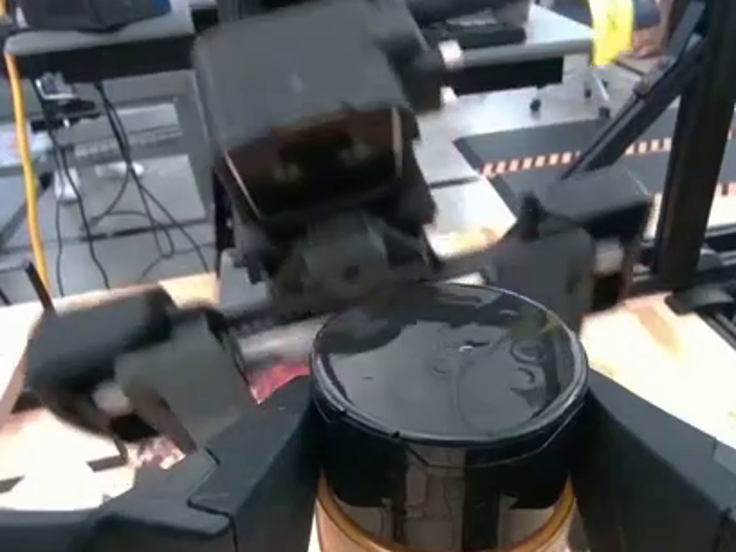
Question: How much farther away does the point at (36, 36) sit than the point at (401, 294), in cm?
Answer: 64.9

Question: Tell me the distance from the viewpoint to the point at (666, 408). Measure in cm.
Answer: 43.9

Question: Can you tell how far the point at (702, 80) is from the camera, in cm?
Answer: 45.4

Question: How far off is the point at (525, 138) from whoever took this picture, in cm?
Answer: 299.5

Question: how far the point at (525, 138) from the point at (401, 294)
Measure in cm.
Answer: 308.0

